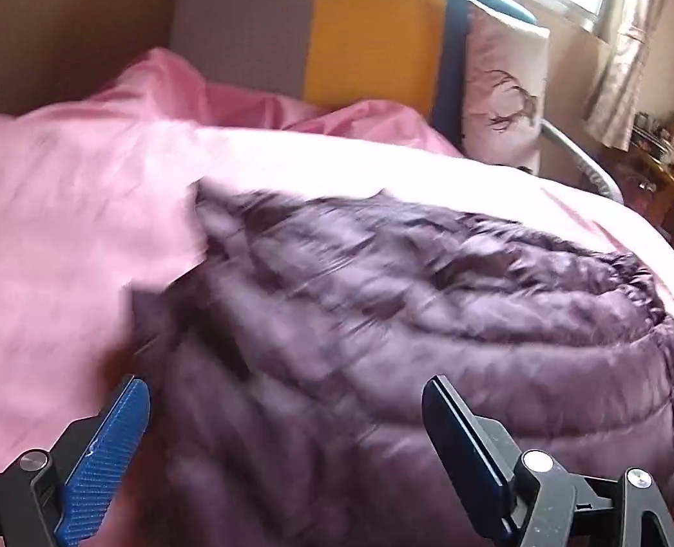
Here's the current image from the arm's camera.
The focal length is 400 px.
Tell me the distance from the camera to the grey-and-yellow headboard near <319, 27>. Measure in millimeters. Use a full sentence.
In this image, the depth of the grey-and-yellow headboard near <319, 27> is roughly 918 millimetres.

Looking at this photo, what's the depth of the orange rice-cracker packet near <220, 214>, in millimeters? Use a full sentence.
I'd need a view that shows the orange rice-cracker packet, and this one doesn't.

